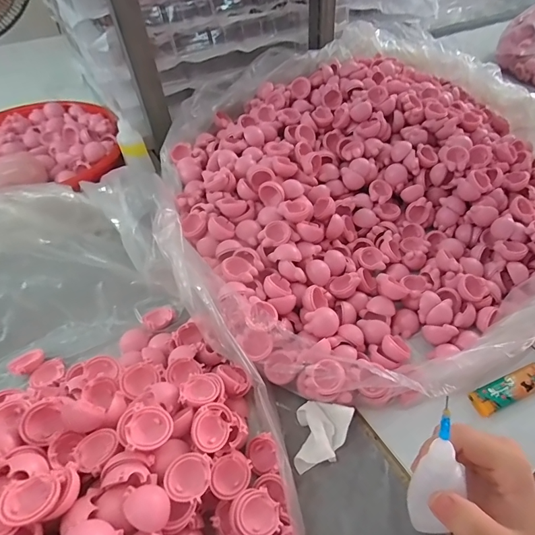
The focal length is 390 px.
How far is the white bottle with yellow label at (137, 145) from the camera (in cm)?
53.6
